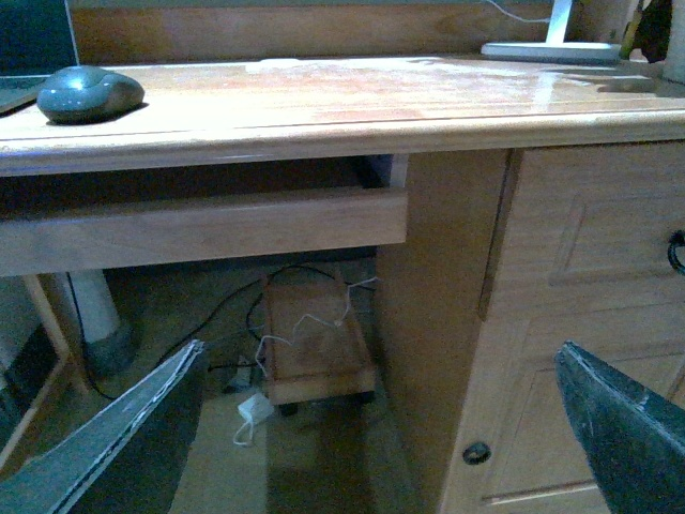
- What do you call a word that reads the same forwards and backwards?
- A palindrome
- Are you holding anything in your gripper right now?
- No, my gripper's fingers are apart with nothing held between them.
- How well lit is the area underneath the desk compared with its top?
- The area underneath is dim and shadowy, while the desktop is much brighter.
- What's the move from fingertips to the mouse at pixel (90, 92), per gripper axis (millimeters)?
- 203mm to the left, 20mm up, 269mm forward
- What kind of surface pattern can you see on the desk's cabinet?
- The cabinet has a light brown wood-grain look with framed panels on its front.
